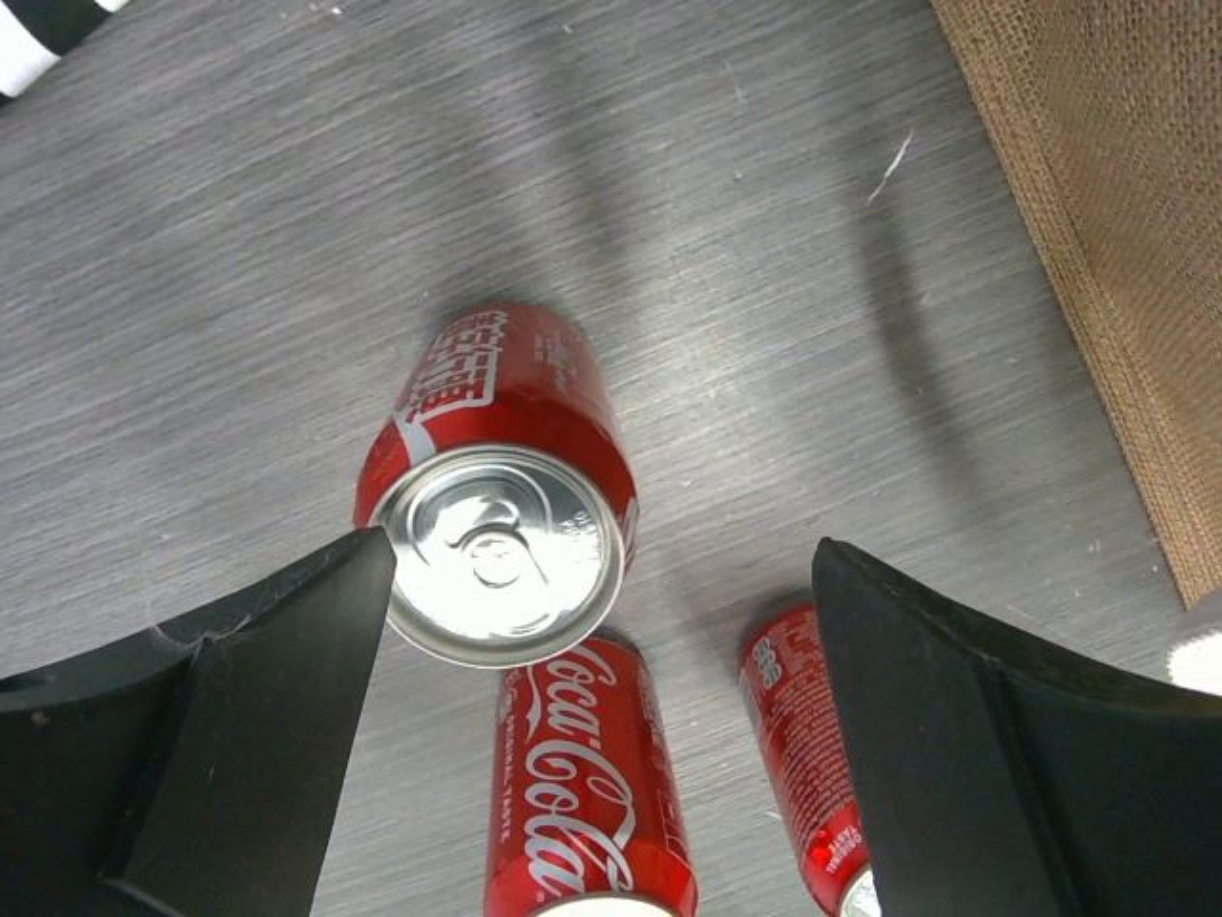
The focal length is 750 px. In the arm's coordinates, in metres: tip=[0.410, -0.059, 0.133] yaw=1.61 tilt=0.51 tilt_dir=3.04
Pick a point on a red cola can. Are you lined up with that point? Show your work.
Red cola can: at (587, 841)
Where the gripper would land: (598, 536)
Offset right in the image ≈ -0.002 m
Offset up in the image ≈ -0.107 m
Image right, in the arm's axes = (cos(yaw), sin(yaw)) = (cos(1.61), sin(1.61)) = (-0.039, 0.999)
Image up, in the arm's axes = (-sin(yaw), cos(yaw)) = (-0.999, -0.039)
Move = offset right × image right + offset up × image up = -0.002 × (-0.039, 0.999) + (-0.107) × (-0.999, -0.039) = (0.107, 0.002) m
Target = tip + move = (0.410, -0.059) + (0.107, 0.002) = (0.517, -0.057) m
Distance to move = √(0.107² + 0.002²) = 0.107 m
Lined up (within 0.02 m)? 0.107 ≥ 0.02, so no
